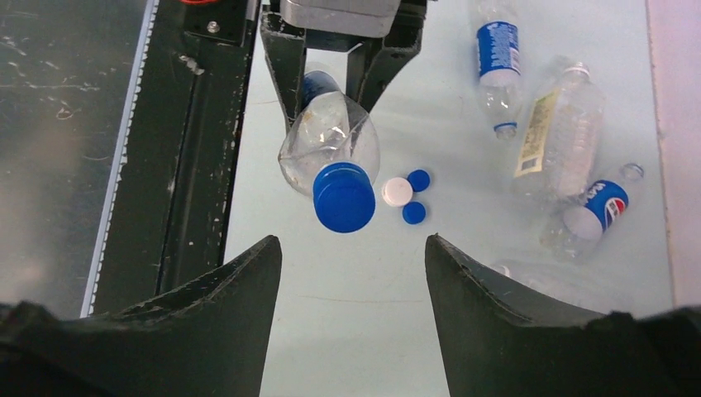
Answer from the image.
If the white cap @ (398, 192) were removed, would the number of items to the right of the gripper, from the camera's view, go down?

yes

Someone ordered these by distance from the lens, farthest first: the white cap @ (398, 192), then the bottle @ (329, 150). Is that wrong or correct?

correct

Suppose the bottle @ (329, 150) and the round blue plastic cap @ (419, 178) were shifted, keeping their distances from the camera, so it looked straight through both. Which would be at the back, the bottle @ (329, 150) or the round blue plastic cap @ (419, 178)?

the round blue plastic cap

